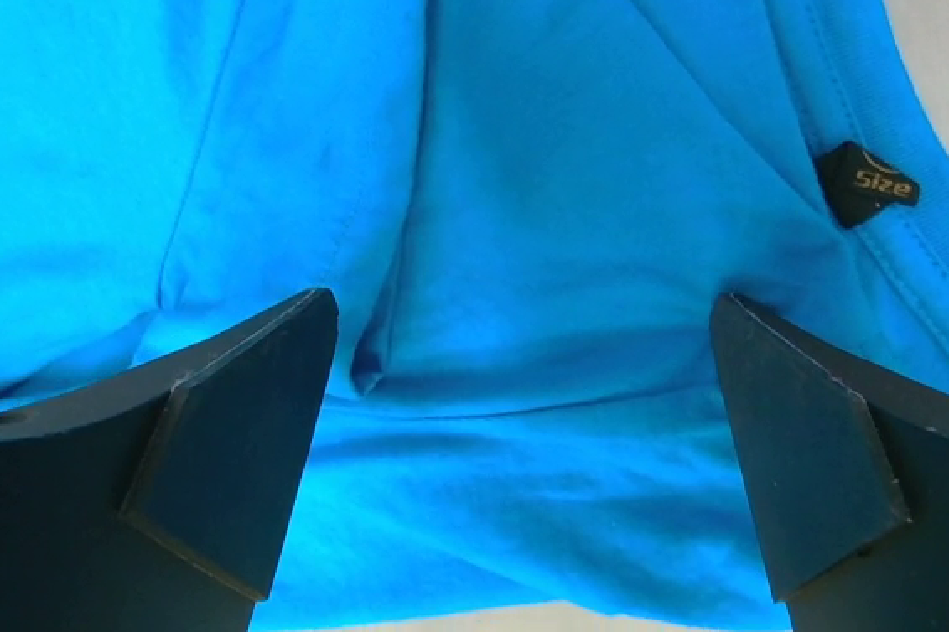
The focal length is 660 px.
Prompt: What depth would a depth sensor at the camera report for the black size tag? Tell me briefly.
Response: Roughly 5.1 inches.

Prompt: How much left-right adjustment before the fingers are lined up with the blue cloth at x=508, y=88? Tell me briefly.
Response: Looks like 0.1 inches to the left.

Prompt: Which way is the black size tag, left or right of the gripper jaws? Tell me briefly.
Response: Looks like right.

Prompt: Robot self-check: advance 3 inches in gripper direction; still short of the blue cloth? Write 1 for yes and 0 for no.
Response: 0

